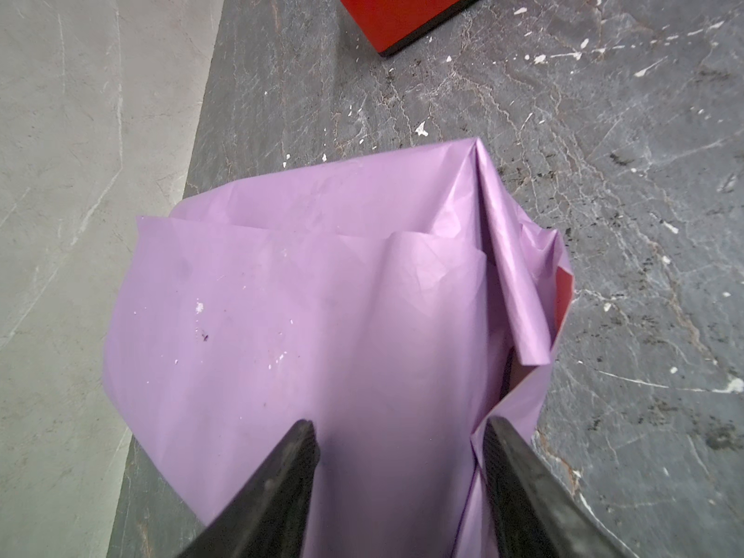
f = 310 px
Sideways distance, fingertips to the lilac paper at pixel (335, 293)? -> 21mm left.
what's the forward distance to the lilac paper from the fingertips along the approach axis -> Approximately 27mm.
